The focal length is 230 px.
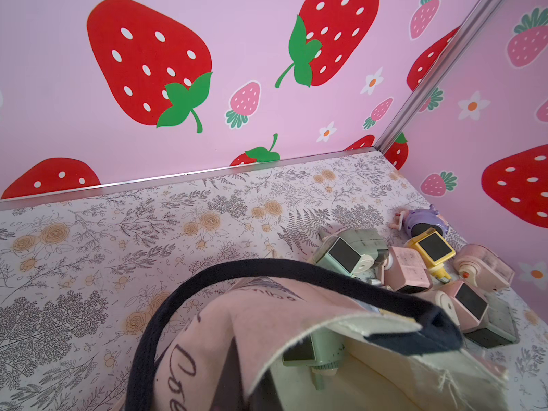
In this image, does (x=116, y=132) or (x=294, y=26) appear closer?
(x=116, y=132)

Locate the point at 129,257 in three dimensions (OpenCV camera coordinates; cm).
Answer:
(-23.8, 8.0, 35.4)

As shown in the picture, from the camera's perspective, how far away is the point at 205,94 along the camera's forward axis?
401 millimetres

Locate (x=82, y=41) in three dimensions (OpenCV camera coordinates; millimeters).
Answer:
(-241, -194, 271)

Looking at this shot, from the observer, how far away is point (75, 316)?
0.29m

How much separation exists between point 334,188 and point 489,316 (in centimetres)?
35.2

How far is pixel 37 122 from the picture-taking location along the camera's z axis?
0.981 feet

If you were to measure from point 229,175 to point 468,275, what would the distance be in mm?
547

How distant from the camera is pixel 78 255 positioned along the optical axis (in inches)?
13.01

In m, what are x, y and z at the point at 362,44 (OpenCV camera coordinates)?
(0.173, -0.302, 0.491)

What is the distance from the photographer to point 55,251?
32.3 centimetres

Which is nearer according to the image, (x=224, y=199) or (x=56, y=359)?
(x=56, y=359)

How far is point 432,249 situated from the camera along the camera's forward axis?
1.523ft

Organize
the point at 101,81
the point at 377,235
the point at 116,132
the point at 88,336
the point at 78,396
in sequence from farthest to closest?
1. the point at 377,235
2. the point at 116,132
3. the point at 101,81
4. the point at 88,336
5. the point at 78,396

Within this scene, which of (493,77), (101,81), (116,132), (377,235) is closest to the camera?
(101,81)

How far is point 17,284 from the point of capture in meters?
0.28

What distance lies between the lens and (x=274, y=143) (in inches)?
22.33

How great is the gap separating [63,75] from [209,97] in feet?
0.68

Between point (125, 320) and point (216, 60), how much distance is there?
1.303ft

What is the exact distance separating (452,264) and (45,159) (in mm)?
819

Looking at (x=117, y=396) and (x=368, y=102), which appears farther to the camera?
(x=368, y=102)

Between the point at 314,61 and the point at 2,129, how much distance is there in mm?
513

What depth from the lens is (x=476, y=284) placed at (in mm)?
523
